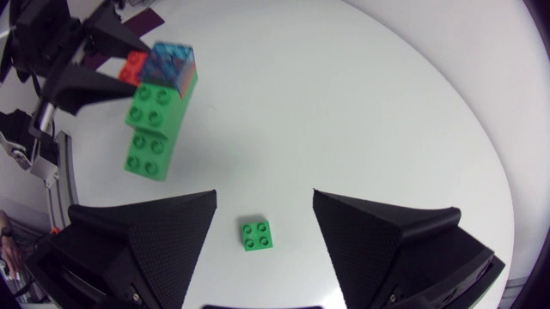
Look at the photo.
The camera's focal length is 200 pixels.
1. How much distance lies between the surface at 430,112 and the small green brick at pixel 256,233, point to point?
0.399 m
2. How much distance lies between the surface at 343,284 and the surface at 213,10, point to point?
0.612 m
3. How much distance lies between the surface at 103,136 and the surface at 156,143, point to point?
0.281 m
4. How much distance lies between the surface at 393,267 and the surface at 294,262, point to point?
0.189 m
5. Estimate how far from the lens the surface at 294,262 is.
0.202 m
6. What's nearer the camera in this picture, the surface at 430,112 or the small green brick at pixel 256,233?
the small green brick at pixel 256,233
